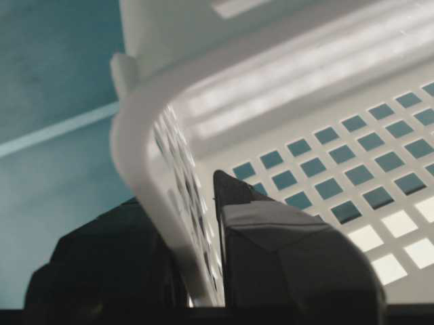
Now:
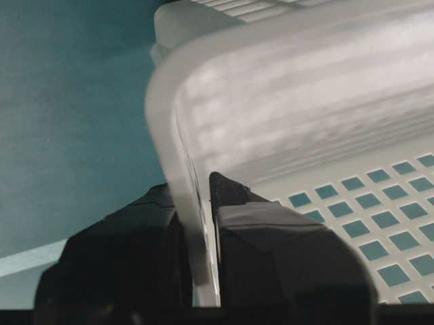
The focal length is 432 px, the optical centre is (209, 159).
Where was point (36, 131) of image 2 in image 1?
[73, 55]
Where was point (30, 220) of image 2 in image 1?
[73, 102]
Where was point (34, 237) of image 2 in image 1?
[76, 112]
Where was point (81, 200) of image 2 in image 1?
[96, 90]
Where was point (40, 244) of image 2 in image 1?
[79, 115]
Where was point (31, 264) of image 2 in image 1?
[75, 127]
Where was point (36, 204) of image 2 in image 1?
[76, 93]
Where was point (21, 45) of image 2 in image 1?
[64, 14]
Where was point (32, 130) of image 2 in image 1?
[72, 54]
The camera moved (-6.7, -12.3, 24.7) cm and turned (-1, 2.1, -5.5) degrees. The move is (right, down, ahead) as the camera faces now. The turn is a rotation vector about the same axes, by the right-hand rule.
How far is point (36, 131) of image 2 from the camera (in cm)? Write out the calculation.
Match in image 1: (73, 55)
Lens distortion: small
Corrected for the turn = (73, 55) rotated by (1, -2.1, 5.5) degrees = (66, 32)
Parallax in y = 32 - 131 = -99 px
Pixels from centre = 32 - 159 = -127 px
Depth = (focal length · move down - pixels from centre · move ahead) / parallax = (432 · (-12.3) - (-127) · 24.7) / (-99) = (-5313.6 - (-3136.9)) / (-99) = -2176.7 / (-99) = 22.0 cm
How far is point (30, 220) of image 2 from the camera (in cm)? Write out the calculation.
Match in image 1: (73, 102)
Lens distortion: small
Corrected for the turn = (73, 102) rotated by (1, -2.1, 5.5) degrees = (62, 80)
Parallax in y = 80 - 220 = -140 px
Pixels from centre = 80 - 159 = -79 px
Depth = (focal length · move down - pixels from centre · move ahead) / parallax = (432 · (-12.3) - (-79) · 24.7) / (-140) = (-5313.6 - (-1951.3)) / (-140) = -3362.3 / (-140) = 24.0 cm
